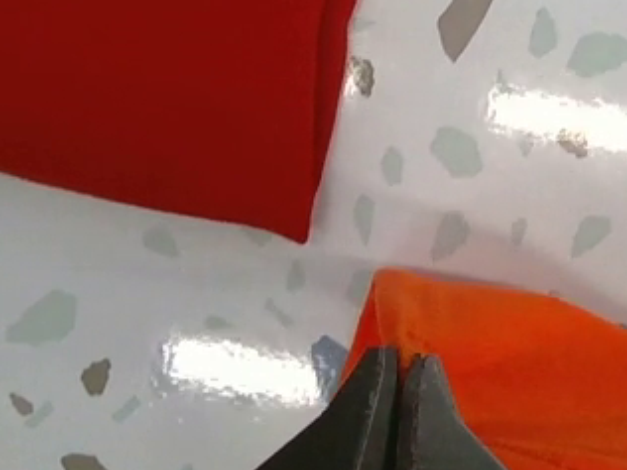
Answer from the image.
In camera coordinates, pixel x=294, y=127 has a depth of 221 mm.
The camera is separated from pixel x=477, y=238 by 237 mm.
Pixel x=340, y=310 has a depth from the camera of 245 mm.
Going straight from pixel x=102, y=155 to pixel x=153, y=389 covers 77 mm.
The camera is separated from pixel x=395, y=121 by 237 mm.
